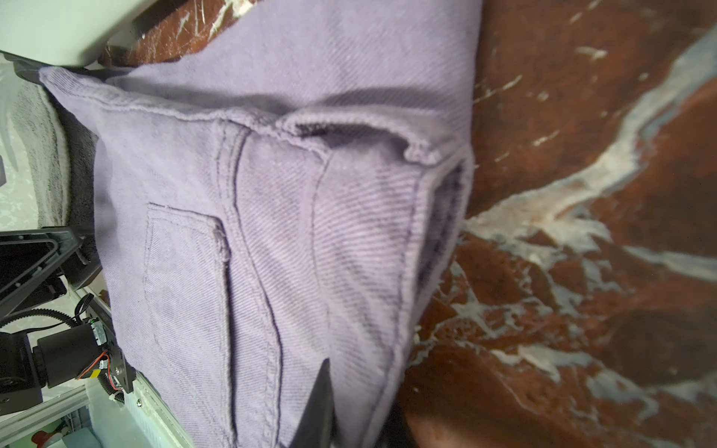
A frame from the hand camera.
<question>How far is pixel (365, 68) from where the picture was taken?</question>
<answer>3.0 in.</answer>
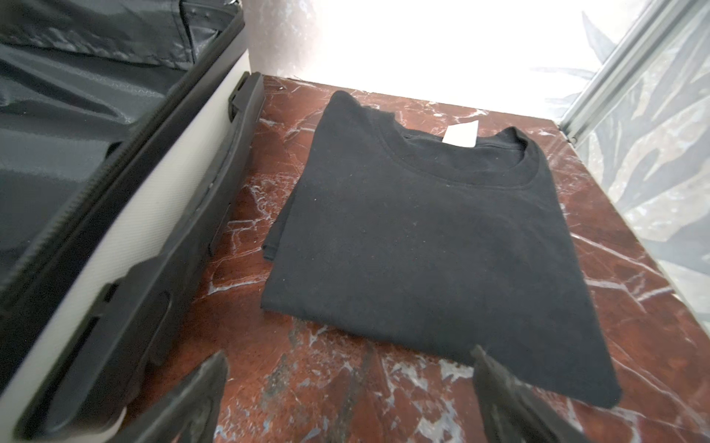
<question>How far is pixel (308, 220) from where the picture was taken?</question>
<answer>7.5 in.</answer>
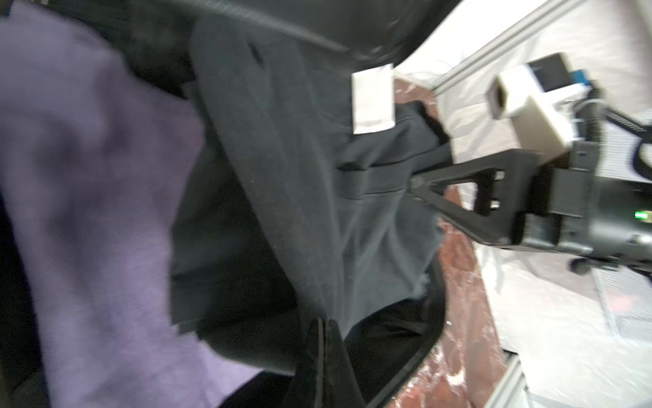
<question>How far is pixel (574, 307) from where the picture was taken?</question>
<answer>20.5 in.</answer>
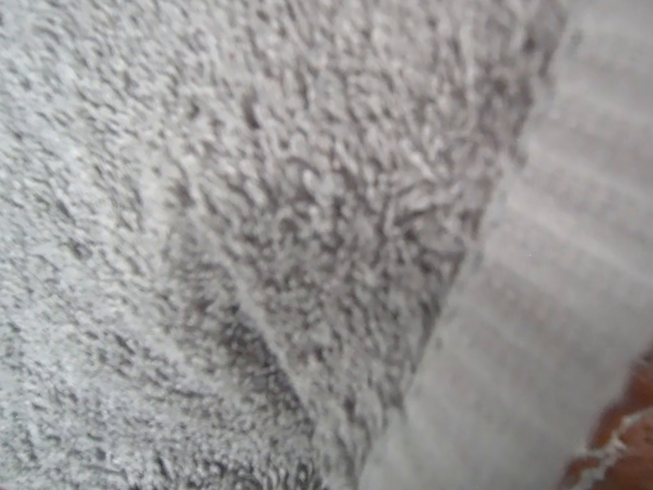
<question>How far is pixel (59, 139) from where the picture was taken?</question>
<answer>3.7 in.</answer>
